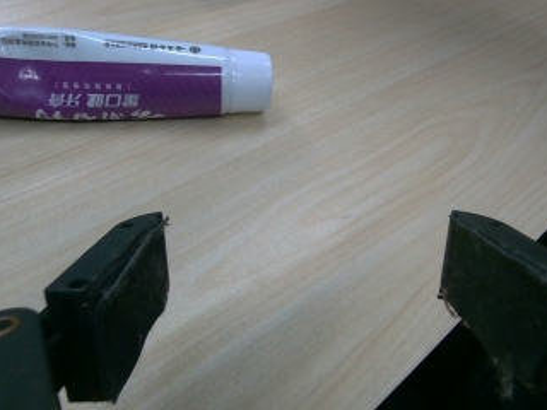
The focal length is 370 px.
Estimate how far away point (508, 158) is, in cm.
19.7
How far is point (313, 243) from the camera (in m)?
0.150
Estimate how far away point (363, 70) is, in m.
0.221
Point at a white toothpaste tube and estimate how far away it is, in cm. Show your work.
Pixel: (38, 72)
Endpoints: (90, 119), (94, 34)
Size in the image = sqrt((94 - 90)**2 + (119 - 34)**2) = 85 px
Real size ~ 3.5 cm
Distance from the camera = focal length * real size / size in the image = 370 * 3.5 / 85 = 15.2 cm
